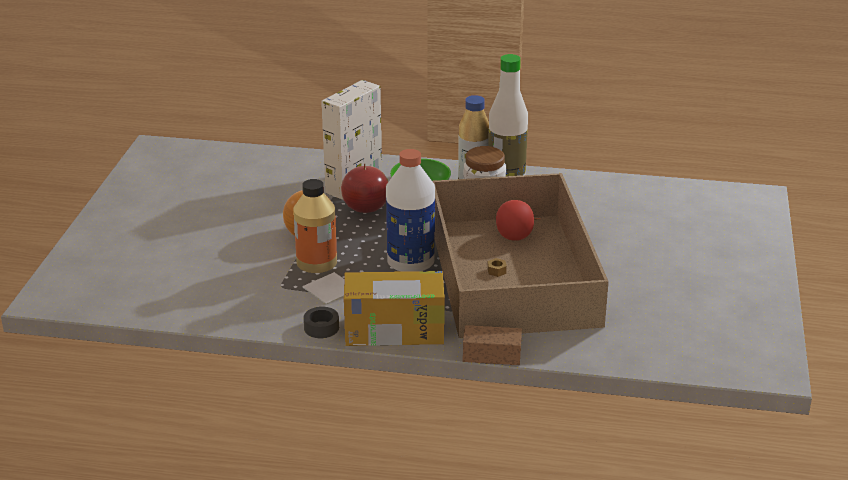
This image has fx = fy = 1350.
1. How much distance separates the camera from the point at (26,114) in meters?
4.44m.
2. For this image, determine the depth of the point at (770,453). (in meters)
About 3.00m from the camera.
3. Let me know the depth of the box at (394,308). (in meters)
Estimated at 1.77m.
